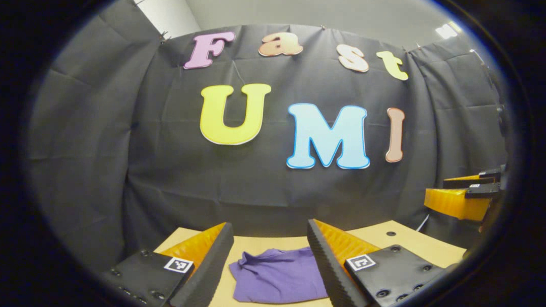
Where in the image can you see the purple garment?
(277, 275)

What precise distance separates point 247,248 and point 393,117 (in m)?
1.061

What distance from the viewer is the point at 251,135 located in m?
0.751

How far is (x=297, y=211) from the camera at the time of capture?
27.98 inches

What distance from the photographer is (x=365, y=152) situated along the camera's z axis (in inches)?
28.61

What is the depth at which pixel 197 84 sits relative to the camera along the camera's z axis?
782mm

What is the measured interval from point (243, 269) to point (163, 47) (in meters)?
1.684

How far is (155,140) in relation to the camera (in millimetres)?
745

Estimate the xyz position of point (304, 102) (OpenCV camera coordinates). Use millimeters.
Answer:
(160, -293, 771)

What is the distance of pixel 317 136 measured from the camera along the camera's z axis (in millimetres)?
733

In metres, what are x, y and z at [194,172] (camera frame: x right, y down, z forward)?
(-0.385, 0.109, 0.726)

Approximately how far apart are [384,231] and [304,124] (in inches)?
30.84

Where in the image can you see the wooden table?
(402, 235)

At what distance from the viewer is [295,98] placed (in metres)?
0.774

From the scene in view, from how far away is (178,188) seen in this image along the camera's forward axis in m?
0.721

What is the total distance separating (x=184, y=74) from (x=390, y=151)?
1321mm

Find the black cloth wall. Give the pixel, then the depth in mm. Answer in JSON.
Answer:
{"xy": [249, 176], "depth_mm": 724}
